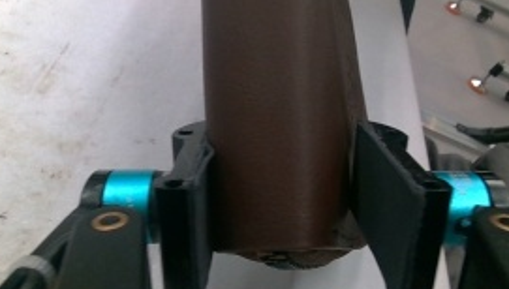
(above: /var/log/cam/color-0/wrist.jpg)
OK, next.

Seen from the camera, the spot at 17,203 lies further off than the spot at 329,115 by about 2.4 cm.
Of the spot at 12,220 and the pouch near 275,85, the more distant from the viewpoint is the spot at 12,220.
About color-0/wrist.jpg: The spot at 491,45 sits 199.4 cm from the camera.
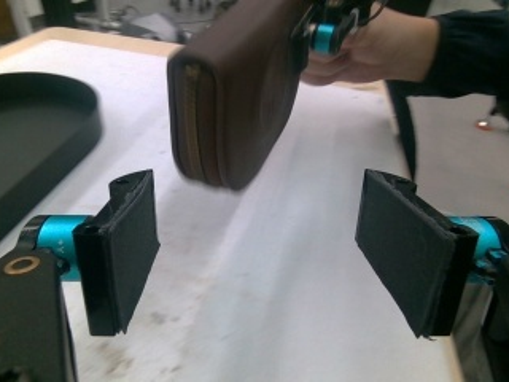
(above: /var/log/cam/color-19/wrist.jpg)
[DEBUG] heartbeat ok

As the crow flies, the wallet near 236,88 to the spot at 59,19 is 132.8 cm.
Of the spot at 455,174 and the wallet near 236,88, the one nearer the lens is the wallet near 236,88.
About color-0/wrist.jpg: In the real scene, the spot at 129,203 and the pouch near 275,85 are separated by 4.0 cm, point to point.
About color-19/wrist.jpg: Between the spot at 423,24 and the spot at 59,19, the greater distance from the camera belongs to the spot at 59,19.
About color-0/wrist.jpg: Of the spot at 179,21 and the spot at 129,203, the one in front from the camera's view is the spot at 129,203.
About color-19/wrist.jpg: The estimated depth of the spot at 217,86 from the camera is 13.3 cm.
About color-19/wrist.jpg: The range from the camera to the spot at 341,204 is 29.4 cm.
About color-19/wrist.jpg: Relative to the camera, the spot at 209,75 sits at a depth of 13.1 cm.
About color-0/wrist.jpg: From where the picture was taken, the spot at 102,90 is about 15.4 cm away.
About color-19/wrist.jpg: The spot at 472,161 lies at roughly 180.2 cm from the camera.
